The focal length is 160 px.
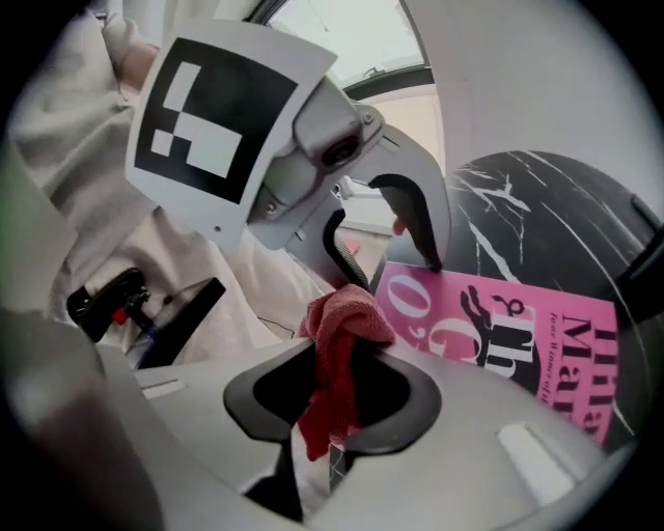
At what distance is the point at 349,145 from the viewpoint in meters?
0.068

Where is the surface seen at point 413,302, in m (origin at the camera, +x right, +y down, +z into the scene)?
(0.063, 0.031, 0.114)

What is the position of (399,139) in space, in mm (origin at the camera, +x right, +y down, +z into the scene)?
(46, -85, 86)

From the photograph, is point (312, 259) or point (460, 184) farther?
point (460, 184)

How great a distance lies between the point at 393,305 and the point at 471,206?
0.182 metres

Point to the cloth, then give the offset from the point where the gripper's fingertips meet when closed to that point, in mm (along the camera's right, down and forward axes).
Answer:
(339, 337), offset (10, -16, -33)

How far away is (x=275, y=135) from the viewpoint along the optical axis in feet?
0.185

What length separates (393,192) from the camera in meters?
0.122

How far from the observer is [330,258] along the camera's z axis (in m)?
0.120

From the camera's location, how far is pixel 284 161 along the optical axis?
8.2cm

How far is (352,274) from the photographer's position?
126 mm

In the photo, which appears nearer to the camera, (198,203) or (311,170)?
(198,203)

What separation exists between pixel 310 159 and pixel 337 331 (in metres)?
0.086

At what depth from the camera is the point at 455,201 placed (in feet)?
0.592

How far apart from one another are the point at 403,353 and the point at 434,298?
0.072m

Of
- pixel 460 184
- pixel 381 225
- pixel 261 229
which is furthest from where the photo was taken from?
pixel 381 225

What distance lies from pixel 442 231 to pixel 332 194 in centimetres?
9.2

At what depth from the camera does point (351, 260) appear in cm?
12.8
